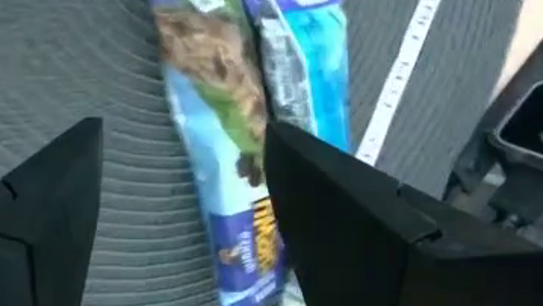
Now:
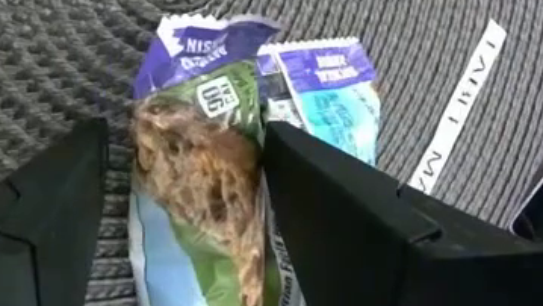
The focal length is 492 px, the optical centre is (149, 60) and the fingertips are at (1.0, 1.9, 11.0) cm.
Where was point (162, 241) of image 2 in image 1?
[190, 98]
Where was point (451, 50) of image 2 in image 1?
out of view
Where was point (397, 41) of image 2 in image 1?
out of view
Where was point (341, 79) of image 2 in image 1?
[315, 3]
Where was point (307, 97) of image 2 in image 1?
[290, 15]
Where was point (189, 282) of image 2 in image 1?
[214, 124]
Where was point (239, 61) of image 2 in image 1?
out of view
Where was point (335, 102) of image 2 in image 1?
[311, 18]
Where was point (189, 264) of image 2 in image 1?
[212, 112]
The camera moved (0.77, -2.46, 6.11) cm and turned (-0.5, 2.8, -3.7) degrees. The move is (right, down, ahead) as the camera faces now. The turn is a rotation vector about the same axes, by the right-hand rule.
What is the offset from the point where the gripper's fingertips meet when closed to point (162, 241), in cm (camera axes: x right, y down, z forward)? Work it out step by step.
Match in image 1: (190, 98)
Lens distortion: small
Corrected for the turn = (190, 98) rotated by (0.5, -2.8, 3.7) degrees = (163, 95)
Disparity in y = 95 - 241 = -146 px
Pixels from centre = 95 - 60 = 35 px
Depth = (focal length * move down - pixels from centre * move ahead) / disparity = (492 * (-2.46) - 35 * 6.11) / (-146) = (-1210.32 - 213.85) / (-146) = -1424.17 / (-146) = 9.8 cm
Right of the camera = (x - centre x) * depth / focal length = (162 - 149) * 9.8 / 492 = 0.3 cm
Down from the camera = (y - centre y) * depth / focal length = (241 - 60) * 9.8 / 492 = 3.6 cm
Offset = (right, down, depth) - fingertips = (0.3, 3.6, 9.8) - (1.0, 1.9, 11.0) = (-0.7, 1.7, -1.2) cm
If I closed now, would that point be between the fingertips? maybe
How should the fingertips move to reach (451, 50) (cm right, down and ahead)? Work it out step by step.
Match in image 1: out of view, so can't triangulate
Depth by eye: about 15.0 cm
Right of the camera = (x - centre x) * depth / focal length = (451 - 149) * 15.0 / 492 = 9.2 cm
Down from the camera = (y - centre y) * depth / focal length = (50 - 60) * 15.0 / 492 = -0.3 cm
Offset = (right, down, depth) - fingertips = (9.2, -0.3, 15.0) - (1.0, 1.9, 11.0) = (8.2, -2.2, 4.0) cm
If I closed now, would that point be between the fingertips? no
